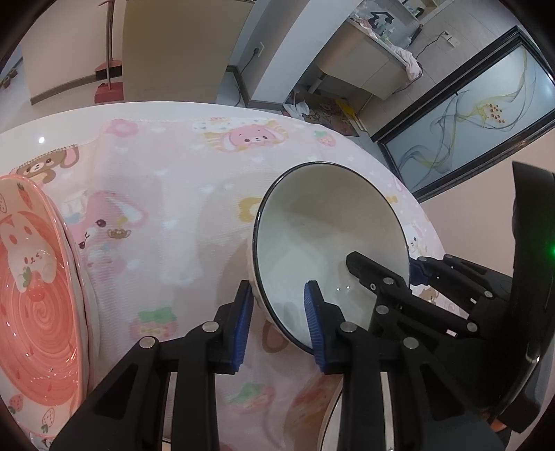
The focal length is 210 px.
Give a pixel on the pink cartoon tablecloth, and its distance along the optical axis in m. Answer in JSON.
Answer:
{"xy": [167, 194], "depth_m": 0.139}

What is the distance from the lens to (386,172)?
0.285m

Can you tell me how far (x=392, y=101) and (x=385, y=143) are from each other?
0.436 m

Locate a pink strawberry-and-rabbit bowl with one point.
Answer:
(31, 288)

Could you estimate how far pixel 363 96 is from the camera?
5.473 feet

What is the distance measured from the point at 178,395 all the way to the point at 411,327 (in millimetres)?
103

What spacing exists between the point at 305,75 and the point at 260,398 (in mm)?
1966

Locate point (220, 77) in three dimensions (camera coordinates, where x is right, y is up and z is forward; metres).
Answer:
(-0.283, 0.782, 0.850)

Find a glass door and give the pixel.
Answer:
[468, 115]

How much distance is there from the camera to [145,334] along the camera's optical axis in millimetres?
104

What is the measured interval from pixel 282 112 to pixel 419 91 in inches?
47.44

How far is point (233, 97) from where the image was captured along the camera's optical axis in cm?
117.9

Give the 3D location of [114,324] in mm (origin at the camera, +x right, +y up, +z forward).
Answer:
(-102, -58, 96)

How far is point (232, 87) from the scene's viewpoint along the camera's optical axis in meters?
1.211

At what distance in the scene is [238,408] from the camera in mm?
109

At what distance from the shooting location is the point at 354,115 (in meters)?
1.794

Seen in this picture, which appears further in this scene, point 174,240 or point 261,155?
point 261,155

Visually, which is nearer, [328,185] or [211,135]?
[328,185]

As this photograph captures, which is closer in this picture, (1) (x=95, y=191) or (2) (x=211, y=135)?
(1) (x=95, y=191)

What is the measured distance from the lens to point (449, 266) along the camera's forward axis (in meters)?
0.119
